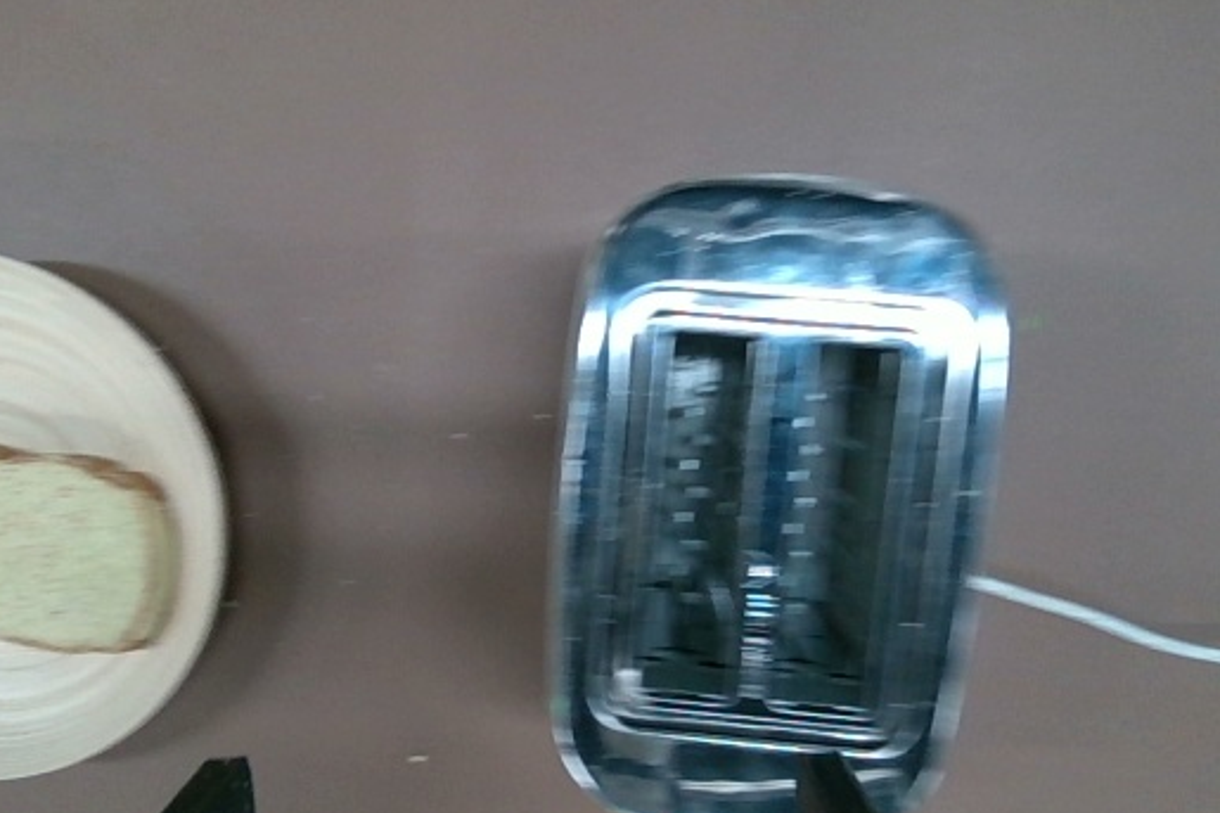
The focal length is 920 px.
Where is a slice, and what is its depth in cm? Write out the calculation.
Position in the image: (50, 543)
Endpoints: (38, 645), (60, 457)
Span in the image = √((60 - 38)² + (645 - 457)²) = 189 px
Real span ≈ 11.2 cm
Depth = focal length × real span / span in the image = 920 × 11.2 / 189 = 54.5 cm
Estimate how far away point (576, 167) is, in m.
0.501
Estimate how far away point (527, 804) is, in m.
0.546
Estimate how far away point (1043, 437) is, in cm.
49.9
